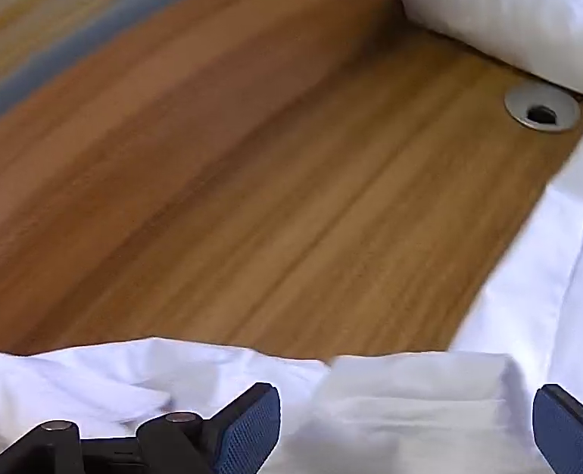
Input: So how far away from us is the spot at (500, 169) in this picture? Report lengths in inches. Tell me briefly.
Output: The estimated depth of the spot at (500, 169) from the camera is 12.0 in.
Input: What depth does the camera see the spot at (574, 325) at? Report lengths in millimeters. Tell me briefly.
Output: The spot at (574, 325) lies at roughly 221 mm from the camera.
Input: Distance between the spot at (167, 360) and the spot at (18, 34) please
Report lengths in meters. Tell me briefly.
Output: The 3D distance between the spot at (167, 360) and the spot at (18, 34) comes to 0.181 m.
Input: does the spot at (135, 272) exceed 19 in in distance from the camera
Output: no
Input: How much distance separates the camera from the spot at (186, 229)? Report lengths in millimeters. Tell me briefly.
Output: Relative to the camera, the spot at (186, 229) sits at a depth of 313 mm.
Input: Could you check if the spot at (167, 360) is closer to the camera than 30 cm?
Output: yes
